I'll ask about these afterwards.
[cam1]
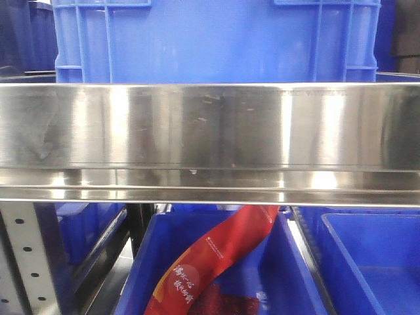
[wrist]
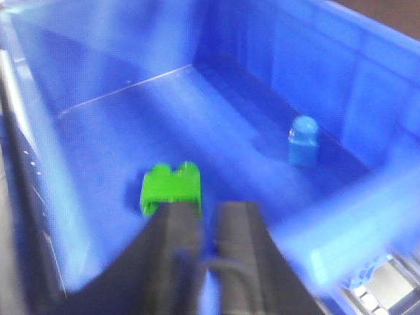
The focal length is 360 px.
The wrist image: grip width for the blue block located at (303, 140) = 1.2 in
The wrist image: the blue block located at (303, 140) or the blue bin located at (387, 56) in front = the blue bin
